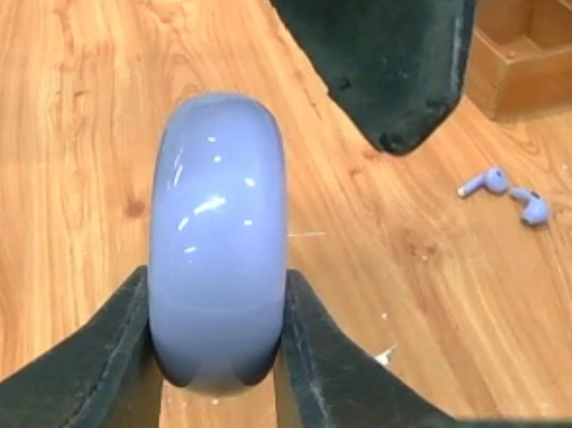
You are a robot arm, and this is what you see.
The nearer to the camera, of point [433, 239] and point [33, 349], is point [33, 349].
Measured from the camera, the farther of point [74, 388] and point [169, 194] is point [169, 194].
From the viewpoint of this photo, point [569, 409] is 36.9 cm away.
Taking depth into account, point [74, 388] and point [348, 293] are 33.3 cm apart.
The camera's distance to point [348, 293] comes out to 41.5 cm.
Seen from the camera, point [18, 256] lies at a depth of 42.2 cm.
Point [169, 194] and point [33, 349] are 29.8 cm apart.
